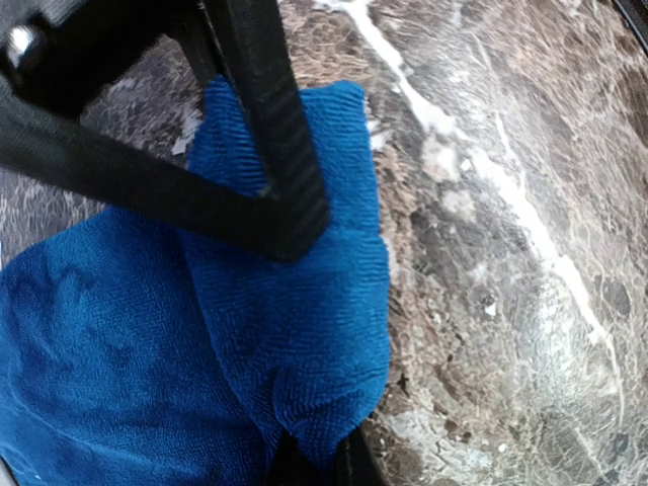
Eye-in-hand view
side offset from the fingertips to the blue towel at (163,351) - left 0.053 m
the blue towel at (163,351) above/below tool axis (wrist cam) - up 0.013 m
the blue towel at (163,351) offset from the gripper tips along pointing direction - 0.017 m
